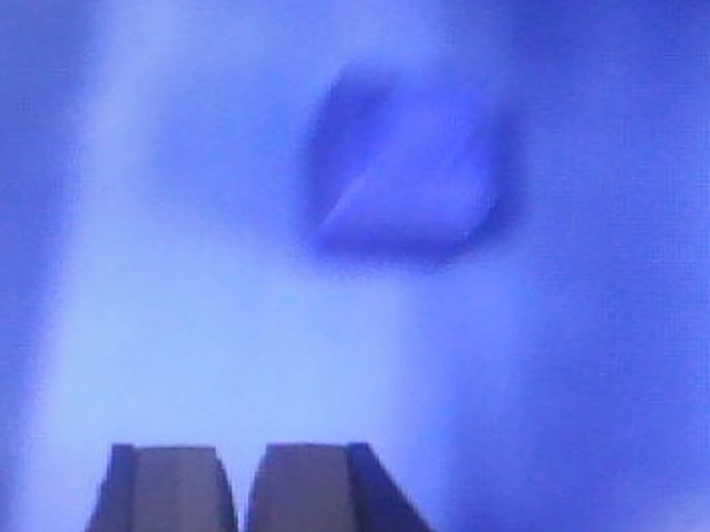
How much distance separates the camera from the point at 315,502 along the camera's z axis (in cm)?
9.7

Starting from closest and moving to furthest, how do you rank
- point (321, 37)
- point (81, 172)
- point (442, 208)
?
point (442, 208) < point (81, 172) < point (321, 37)

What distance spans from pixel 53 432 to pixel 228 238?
3.21 inches

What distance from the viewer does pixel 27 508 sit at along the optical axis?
0.280m

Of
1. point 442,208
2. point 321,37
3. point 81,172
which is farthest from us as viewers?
point 321,37

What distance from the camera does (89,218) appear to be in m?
0.320

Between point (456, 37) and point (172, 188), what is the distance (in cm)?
12.3

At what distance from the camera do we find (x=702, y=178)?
371 mm

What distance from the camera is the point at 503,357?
330 millimetres

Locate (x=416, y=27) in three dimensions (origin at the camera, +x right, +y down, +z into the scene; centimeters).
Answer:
(2.2, -8.8, 37.0)

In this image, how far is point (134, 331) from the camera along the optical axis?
0.999ft

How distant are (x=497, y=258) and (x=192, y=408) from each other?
116mm

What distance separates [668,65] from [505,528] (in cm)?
18.4

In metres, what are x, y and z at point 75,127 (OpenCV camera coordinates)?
(-0.095, -0.047, 0.330)

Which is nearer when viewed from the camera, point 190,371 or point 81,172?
point 190,371

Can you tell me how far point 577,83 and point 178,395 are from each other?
0.617 ft

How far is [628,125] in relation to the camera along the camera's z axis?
37.4 centimetres

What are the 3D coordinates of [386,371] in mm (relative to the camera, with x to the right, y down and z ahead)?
(10, 33, 315)

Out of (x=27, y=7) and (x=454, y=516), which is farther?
(x=27, y=7)

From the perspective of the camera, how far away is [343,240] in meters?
0.312

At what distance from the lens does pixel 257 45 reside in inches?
13.98

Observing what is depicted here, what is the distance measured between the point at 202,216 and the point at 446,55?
0.371 ft

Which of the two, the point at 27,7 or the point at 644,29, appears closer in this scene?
the point at 27,7
